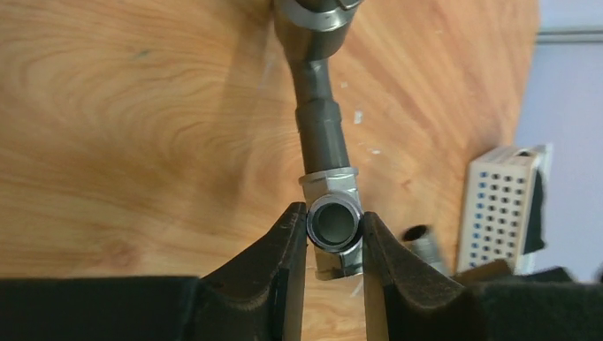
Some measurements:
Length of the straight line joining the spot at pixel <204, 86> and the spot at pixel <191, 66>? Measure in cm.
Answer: 1.0 cm
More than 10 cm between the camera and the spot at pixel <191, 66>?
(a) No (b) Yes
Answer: b
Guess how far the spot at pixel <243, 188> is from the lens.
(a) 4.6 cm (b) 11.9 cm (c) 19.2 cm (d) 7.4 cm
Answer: c
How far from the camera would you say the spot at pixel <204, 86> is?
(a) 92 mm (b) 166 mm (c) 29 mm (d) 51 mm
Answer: b
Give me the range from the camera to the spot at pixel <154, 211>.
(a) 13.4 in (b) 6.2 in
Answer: b
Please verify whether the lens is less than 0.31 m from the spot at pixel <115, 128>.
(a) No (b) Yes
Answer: b
